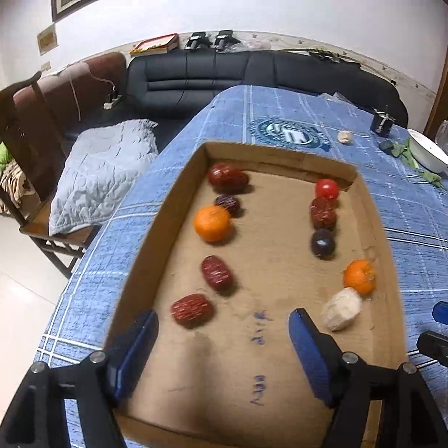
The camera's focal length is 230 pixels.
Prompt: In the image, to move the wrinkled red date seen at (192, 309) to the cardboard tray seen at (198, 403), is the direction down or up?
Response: Down

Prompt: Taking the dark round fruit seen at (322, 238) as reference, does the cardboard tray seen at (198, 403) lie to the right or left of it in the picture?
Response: Left

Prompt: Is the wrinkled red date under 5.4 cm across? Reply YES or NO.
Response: YES

